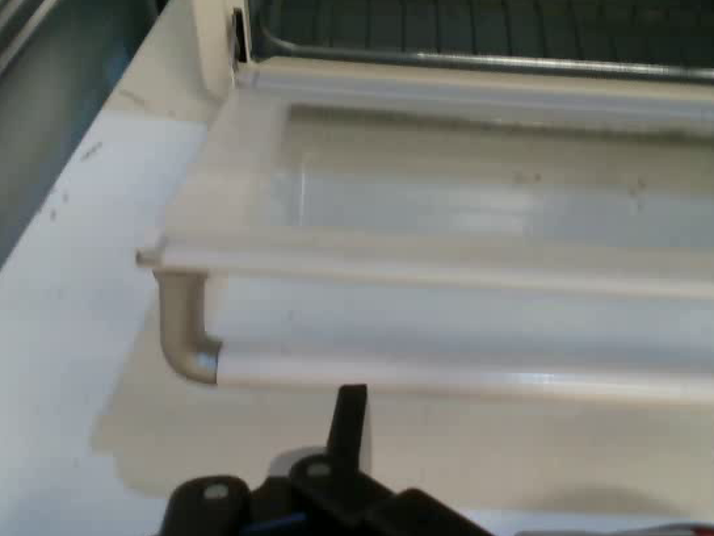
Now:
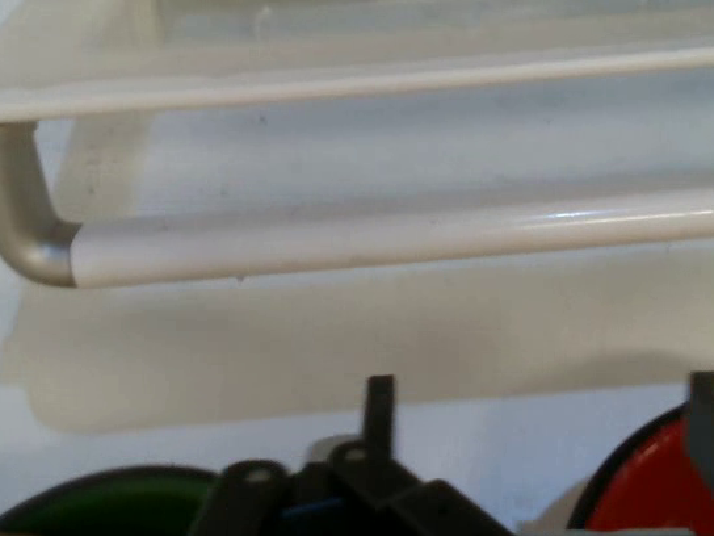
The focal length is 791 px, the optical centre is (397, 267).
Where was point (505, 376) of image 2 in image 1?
[503, 498]
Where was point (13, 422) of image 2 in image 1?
[102, 485]
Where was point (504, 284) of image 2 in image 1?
[508, 422]
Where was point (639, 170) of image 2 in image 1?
[622, 343]
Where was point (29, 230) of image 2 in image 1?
[192, 343]
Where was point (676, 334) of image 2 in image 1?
[642, 481]
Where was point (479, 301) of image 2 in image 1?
[487, 433]
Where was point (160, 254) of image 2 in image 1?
[280, 370]
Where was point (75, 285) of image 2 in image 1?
[216, 384]
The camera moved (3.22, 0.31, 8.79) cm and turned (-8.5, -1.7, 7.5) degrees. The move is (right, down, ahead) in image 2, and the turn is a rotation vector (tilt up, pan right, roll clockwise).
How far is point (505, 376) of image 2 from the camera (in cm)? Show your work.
In image 1: (503, 498)
Lens distortion: small
Without the rotation = (503, 498) rotated by (8.5, 1.7, -7.5) degrees = (544, 359)
Shift in x = 544 − 505 = 39 px
Pixels from centre = 544 − 397 = 147 px
Depth = (focal length × move right − pixels from centre × move ahead) / shift = (791 × 3.22 − 147 × 8.79) / 39 = (2547.02 − 1292.13) / 39 = 1254.89 / 39 = 32.2 cm
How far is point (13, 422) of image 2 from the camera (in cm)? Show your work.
In image 1: (102, 485)
Lens distortion: small
Without the rotation = (102, 485) rotated by (8.5, 1.7, -7.5) degrees = (159, 395)
Shift in x = 159 − 13 = 146 px
Pixels from centre = 159 − 397 = -238 px
Depth = (focal length × move right − pixels from centre × move ahead) / shift = (791 × 3.22 − (-238) × 8.79) / 146 = (2547.02 − (-2092.02)) / 146 = 4639.04 / 146 = 31.8 cm
